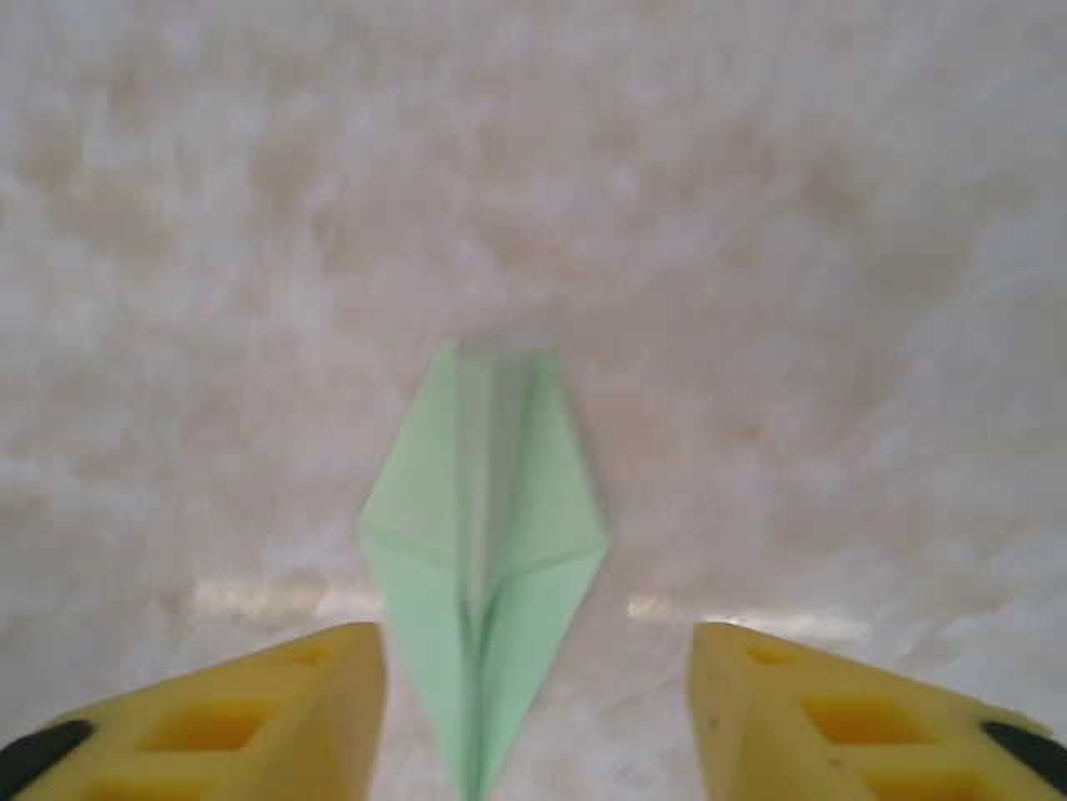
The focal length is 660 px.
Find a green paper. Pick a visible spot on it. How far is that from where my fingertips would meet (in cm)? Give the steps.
Where the fingertips would meet: pixel (538, 655), depth ≈ 9.3 cm
Green paper: pixel (484, 526), depth ≈ 28.8 cm
Forward = object depth − fingertip depth = 28.8 − 9.3 = 19.5 cm
Right of the fingertips ≈ -2.2 cm
Down from the fingertips ≈ 1.7 cm
Total distance = √(forward² + right² + down²) = √(19.5² + (-2.2)² + 1.7²) = 19.7 cm
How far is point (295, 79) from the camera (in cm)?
35.1
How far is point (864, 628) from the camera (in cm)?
27.4
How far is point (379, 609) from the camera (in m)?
0.280
